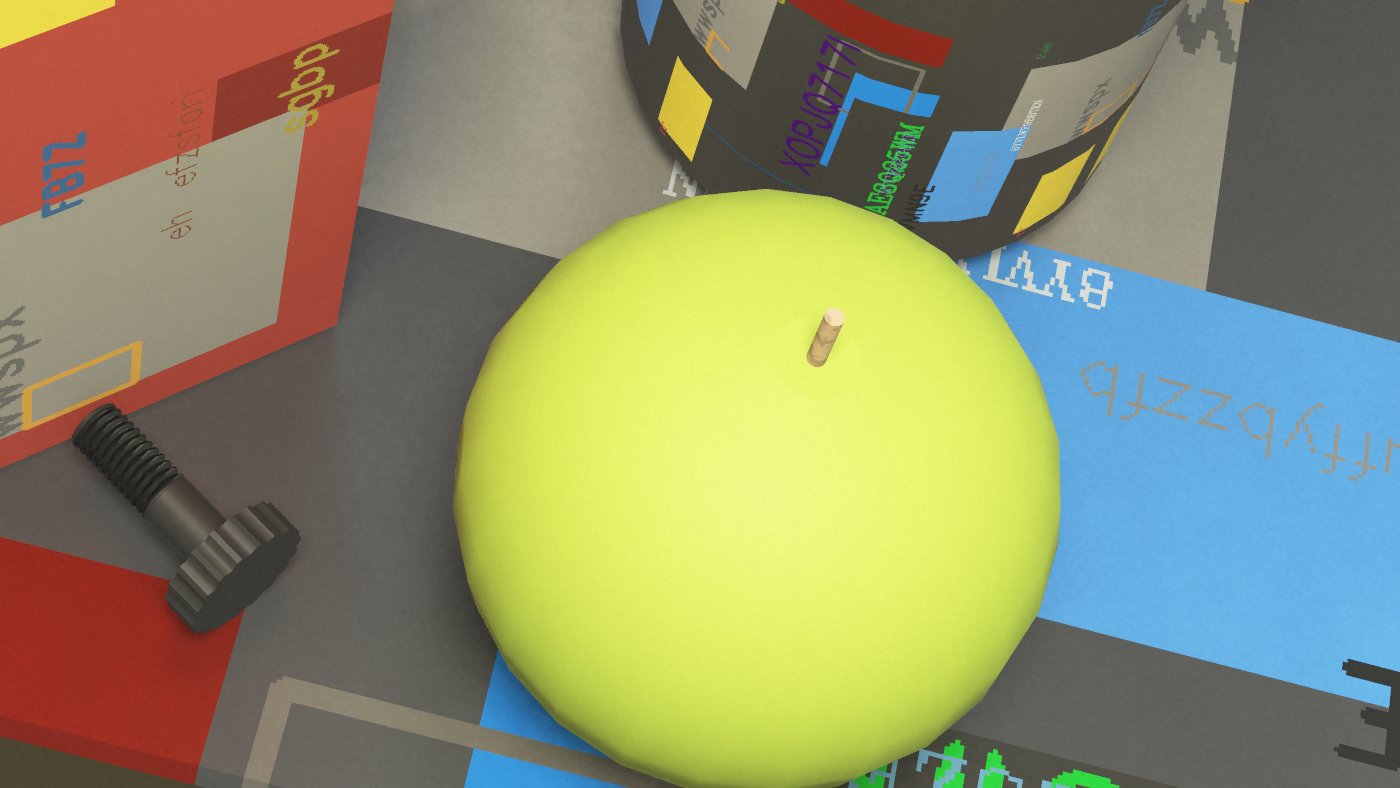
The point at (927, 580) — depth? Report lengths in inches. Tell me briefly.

I'd say 15.8 in.

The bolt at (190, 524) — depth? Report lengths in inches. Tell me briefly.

I'd say 17.4 in.

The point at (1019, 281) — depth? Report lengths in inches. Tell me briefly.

I'd say 19.6 in.

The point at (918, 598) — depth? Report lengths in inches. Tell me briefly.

I'd say 15.8 in.

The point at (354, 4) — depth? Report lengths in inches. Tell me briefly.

I'd say 15.7 in.

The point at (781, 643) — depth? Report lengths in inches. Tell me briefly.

I'd say 15.6 in.

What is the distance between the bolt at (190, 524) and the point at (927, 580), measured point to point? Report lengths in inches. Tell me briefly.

Roughly 4.1 in in a straight line.

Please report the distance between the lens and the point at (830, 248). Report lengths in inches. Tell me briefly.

About 16.2 in.

